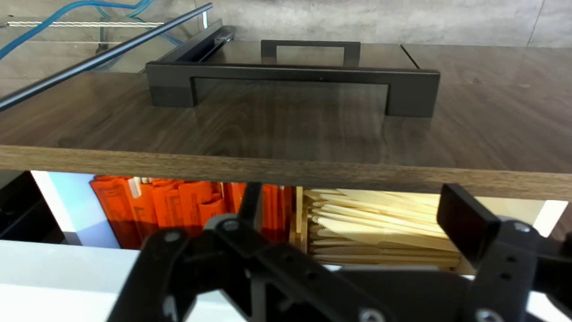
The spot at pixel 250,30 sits 94.8 cm from the camera.
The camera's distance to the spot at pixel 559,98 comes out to 28.0 cm.
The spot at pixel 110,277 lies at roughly 21.9 cm from the camera.
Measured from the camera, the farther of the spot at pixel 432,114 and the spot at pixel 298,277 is the spot at pixel 432,114.
